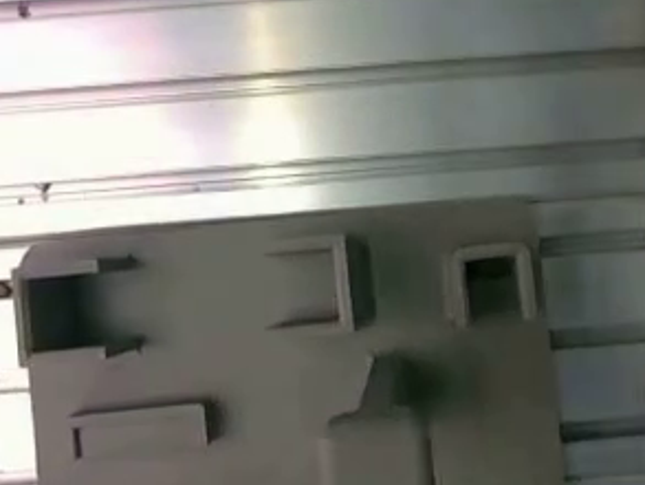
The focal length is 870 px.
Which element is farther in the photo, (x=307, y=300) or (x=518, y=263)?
(x=307, y=300)

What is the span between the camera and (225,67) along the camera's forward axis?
14.98 inches

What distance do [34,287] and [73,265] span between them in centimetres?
2.0

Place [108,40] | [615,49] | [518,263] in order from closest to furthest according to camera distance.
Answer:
[518,263], [615,49], [108,40]

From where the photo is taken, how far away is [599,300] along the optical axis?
1.190 ft

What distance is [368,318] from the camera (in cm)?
36.1

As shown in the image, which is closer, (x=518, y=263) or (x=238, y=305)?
(x=518, y=263)

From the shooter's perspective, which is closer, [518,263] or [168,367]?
[518,263]

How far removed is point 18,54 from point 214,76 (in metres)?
0.085

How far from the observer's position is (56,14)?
1.286ft

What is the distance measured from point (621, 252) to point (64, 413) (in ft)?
0.798

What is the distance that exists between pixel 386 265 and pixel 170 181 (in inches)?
3.93

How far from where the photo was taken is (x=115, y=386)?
14.89 inches

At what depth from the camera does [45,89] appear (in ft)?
1.282

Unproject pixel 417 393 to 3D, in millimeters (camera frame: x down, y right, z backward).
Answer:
(63, 40, -365)

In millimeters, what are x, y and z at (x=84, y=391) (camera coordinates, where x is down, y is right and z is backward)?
(61, -97, -379)

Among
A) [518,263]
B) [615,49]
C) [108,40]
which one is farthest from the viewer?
[108,40]

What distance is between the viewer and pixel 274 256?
37.1cm

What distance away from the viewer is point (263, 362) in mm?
371

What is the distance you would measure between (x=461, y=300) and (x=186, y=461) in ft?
0.448

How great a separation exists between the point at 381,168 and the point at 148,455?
153 millimetres

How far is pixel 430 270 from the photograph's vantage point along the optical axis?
14.32 inches

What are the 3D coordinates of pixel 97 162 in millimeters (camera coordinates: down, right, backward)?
(-35, -95, -387)
